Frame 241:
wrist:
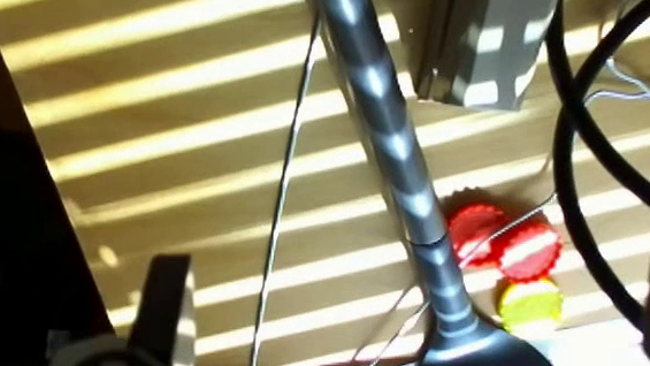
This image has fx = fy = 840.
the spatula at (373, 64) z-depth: 331 mm
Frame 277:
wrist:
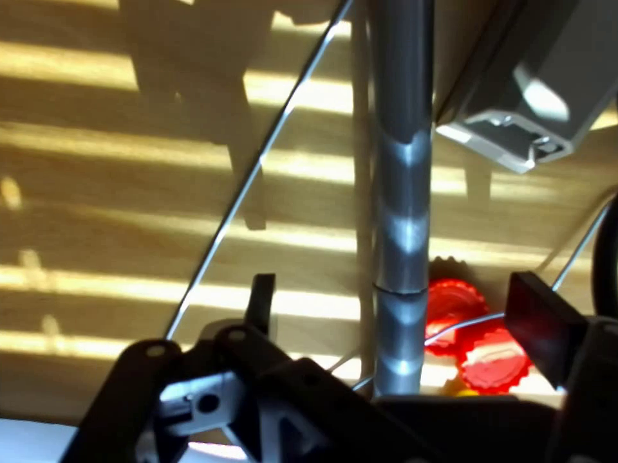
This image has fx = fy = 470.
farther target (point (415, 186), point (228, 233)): point (228, 233)
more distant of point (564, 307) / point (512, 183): point (512, 183)
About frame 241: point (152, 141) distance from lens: 362 mm
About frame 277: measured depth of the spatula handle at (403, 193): 146 mm
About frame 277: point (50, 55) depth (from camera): 163 mm
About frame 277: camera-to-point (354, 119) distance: 170 mm
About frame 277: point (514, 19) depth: 149 mm
